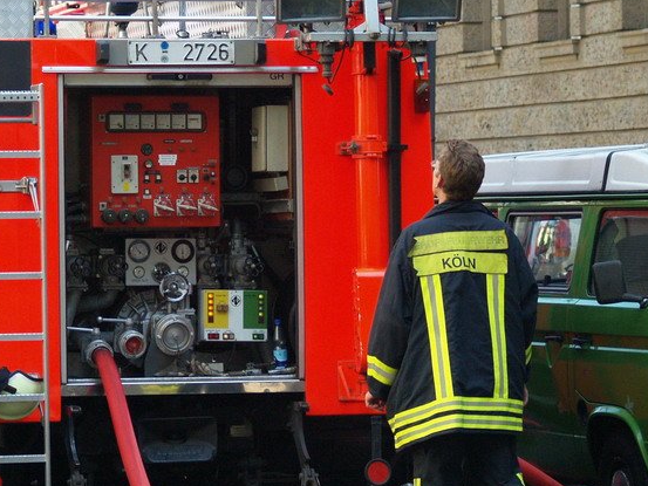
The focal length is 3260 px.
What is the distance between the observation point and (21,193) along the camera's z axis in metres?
14.3

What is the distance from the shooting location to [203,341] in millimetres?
15213

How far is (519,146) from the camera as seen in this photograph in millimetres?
41269

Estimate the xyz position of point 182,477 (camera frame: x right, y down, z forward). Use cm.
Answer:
(-66, 109, 1520)

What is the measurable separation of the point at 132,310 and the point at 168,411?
2.17 ft

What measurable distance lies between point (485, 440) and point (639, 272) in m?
4.47

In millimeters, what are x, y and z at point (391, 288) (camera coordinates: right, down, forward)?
(257, 173, 12323)

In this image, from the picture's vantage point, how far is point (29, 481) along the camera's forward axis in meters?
14.7

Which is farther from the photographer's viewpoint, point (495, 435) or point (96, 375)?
point (96, 375)

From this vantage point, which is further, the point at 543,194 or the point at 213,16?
the point at 543,194

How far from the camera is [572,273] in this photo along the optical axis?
688 inches

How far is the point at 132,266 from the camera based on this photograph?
15.3 metres

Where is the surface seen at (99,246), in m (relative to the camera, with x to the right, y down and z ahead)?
(-1.06, 0.02, 15.38)

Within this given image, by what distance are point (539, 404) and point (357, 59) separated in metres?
3.71

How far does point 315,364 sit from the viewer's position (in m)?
14.7

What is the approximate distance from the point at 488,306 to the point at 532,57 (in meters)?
28.7

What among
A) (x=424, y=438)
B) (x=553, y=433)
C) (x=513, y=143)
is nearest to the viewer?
(x=424, y=438)

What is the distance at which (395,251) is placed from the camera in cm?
1244

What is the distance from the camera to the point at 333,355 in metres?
14.7

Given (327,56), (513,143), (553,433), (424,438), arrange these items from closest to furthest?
(424,438)
(327,56)
(553,433)
(513,143)

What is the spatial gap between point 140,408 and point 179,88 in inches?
59.8

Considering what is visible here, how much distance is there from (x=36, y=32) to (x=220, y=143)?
1.46 meters
